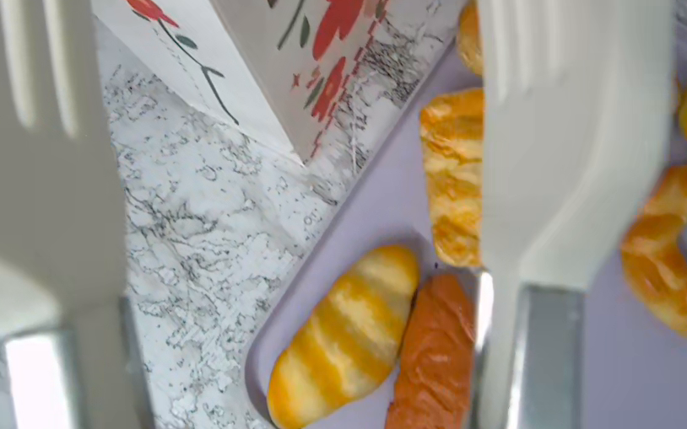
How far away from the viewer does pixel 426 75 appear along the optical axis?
419 mm

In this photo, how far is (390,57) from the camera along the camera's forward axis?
434mm

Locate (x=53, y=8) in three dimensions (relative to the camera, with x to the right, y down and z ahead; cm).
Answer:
(-3.8, -2.5, 7.1)

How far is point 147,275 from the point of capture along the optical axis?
42.7 cm

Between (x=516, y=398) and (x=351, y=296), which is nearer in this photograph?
(x=516, y=398)

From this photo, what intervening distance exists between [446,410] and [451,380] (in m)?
0.016

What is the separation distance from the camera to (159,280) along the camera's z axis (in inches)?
16.74

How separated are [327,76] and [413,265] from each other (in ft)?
0.432

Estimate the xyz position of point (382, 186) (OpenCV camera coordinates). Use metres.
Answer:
(0.028, -0.022, 0.419)

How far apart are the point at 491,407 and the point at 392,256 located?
0.326 m

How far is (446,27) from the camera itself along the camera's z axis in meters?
0.434

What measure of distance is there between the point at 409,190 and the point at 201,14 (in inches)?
9.65

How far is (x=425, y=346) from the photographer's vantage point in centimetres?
37.1

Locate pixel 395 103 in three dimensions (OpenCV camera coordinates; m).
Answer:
(0.039, -0.082, 0.430)

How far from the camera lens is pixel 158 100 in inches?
17.48

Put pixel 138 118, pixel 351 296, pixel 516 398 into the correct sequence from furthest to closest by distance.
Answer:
pixel 138 118, pixel 351 296, pixel 516 398

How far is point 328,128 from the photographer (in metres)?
0.426

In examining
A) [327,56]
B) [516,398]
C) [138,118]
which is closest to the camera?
[516,398]

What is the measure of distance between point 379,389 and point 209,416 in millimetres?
118

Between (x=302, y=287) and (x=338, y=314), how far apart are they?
4.6cm

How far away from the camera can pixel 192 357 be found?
0.417 m

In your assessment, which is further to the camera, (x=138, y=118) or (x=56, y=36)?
(x=138, y=118)

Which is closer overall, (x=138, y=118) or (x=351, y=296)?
(x=351, y=296)
